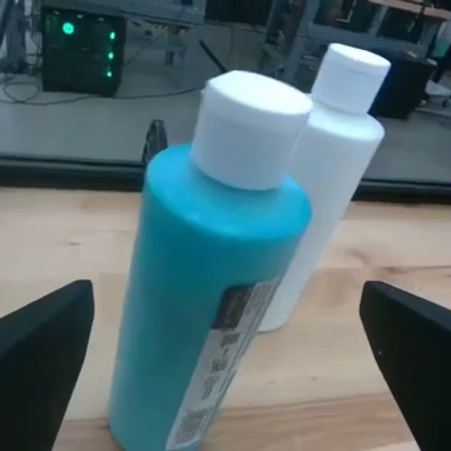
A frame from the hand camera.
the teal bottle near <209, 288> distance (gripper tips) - 8 mm
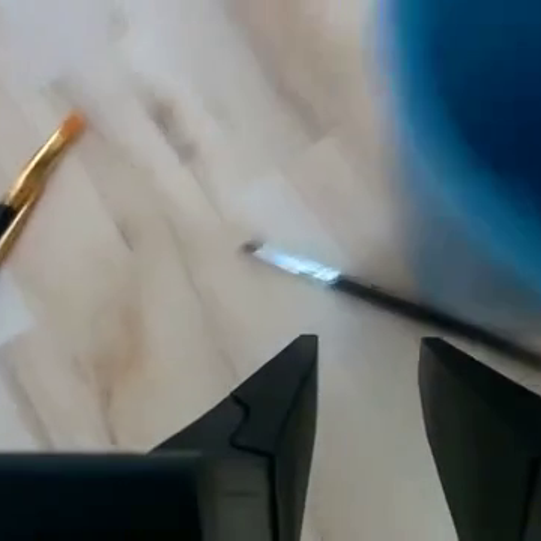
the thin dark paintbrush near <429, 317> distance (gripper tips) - 69 mm
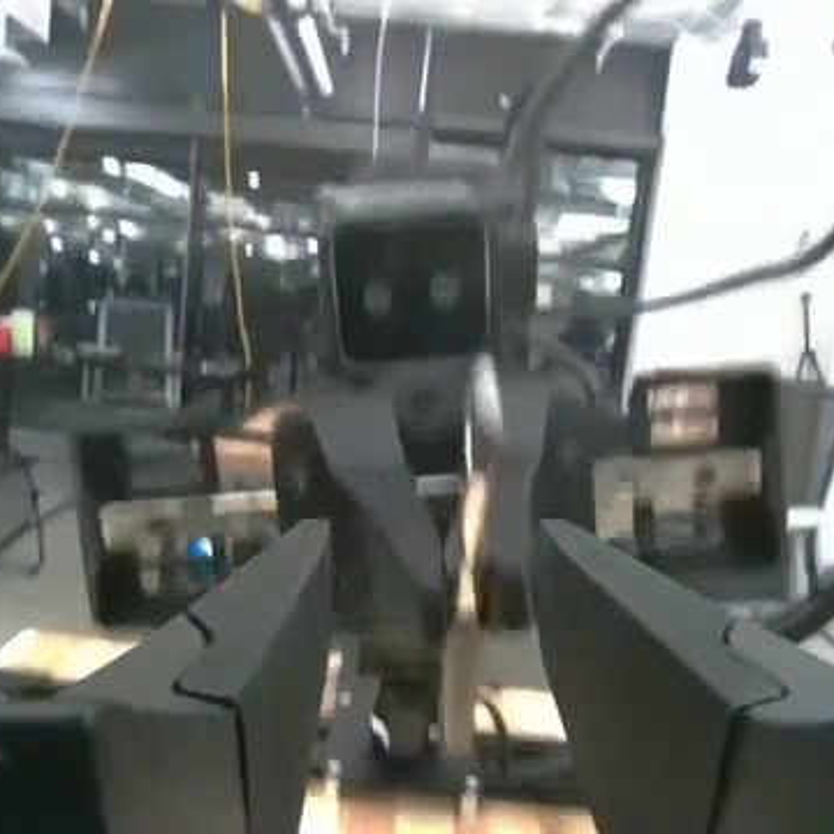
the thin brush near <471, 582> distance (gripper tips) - 19 mm
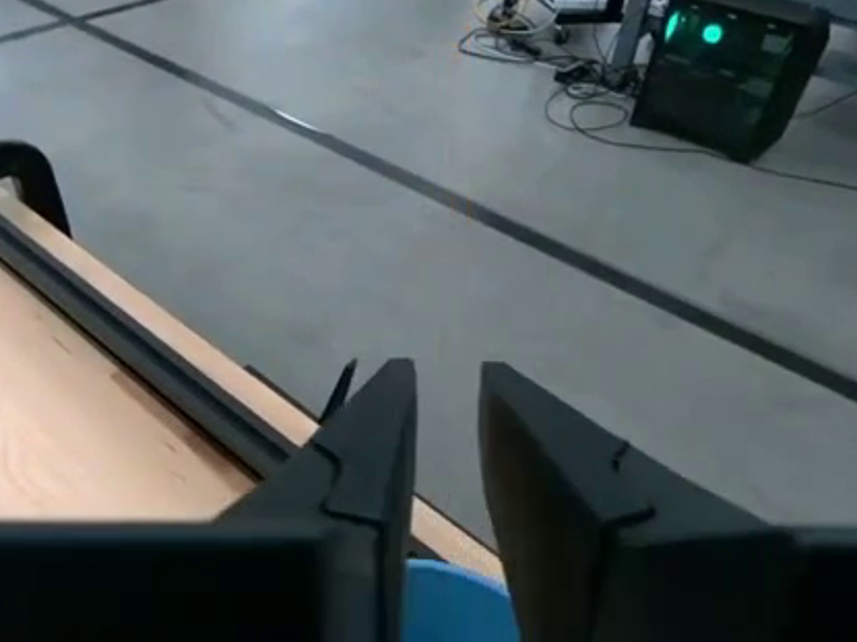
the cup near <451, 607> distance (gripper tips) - 93 mm
